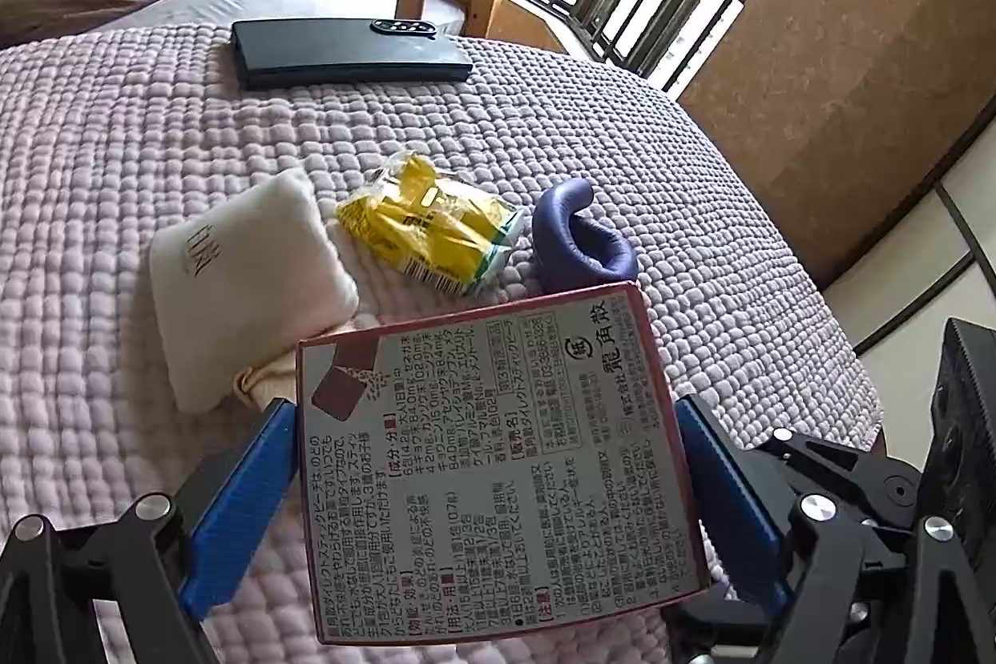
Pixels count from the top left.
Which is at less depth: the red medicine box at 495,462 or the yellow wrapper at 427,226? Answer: the red medicine box
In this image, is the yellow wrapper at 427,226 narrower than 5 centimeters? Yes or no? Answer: no
